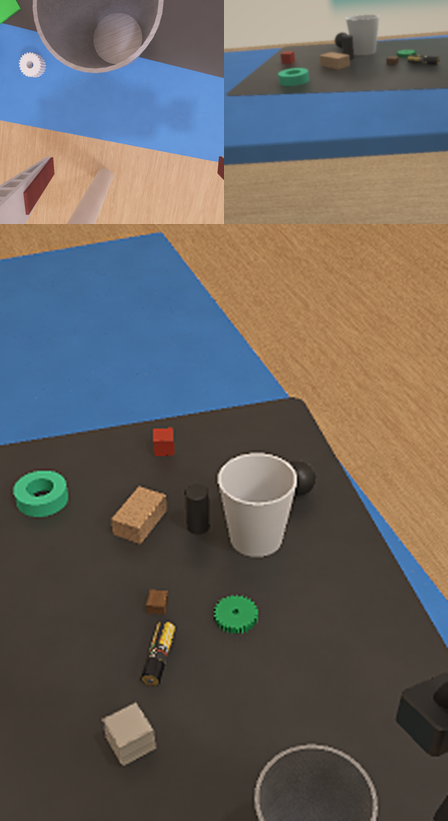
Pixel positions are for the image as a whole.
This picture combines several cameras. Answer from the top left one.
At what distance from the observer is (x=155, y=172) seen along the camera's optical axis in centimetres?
103.3

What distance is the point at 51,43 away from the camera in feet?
0.467

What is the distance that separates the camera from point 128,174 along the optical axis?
3.480 feet

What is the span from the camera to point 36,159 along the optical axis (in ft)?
3.765

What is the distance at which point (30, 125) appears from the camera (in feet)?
0.854

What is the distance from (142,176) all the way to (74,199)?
411 millimetres

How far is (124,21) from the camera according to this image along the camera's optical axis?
219mm

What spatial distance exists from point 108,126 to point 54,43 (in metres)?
0.123

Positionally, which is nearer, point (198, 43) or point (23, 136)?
point (198, 43)

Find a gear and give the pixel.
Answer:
(28, 63)

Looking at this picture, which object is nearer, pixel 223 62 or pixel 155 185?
pixel 223 62

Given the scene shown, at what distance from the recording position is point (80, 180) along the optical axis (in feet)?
3.657

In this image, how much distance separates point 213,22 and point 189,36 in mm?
28

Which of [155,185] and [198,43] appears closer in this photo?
[198,43]

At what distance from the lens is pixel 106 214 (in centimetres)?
111.2

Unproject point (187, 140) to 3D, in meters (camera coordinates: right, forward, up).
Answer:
(0.086, 0.227, -0.033)

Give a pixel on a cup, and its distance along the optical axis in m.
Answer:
(96, 30), 0.226 m

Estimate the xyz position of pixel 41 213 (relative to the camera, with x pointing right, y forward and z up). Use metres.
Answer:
(-0.411, 1.186, -0.594)

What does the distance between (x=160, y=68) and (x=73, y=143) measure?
937 millimetres
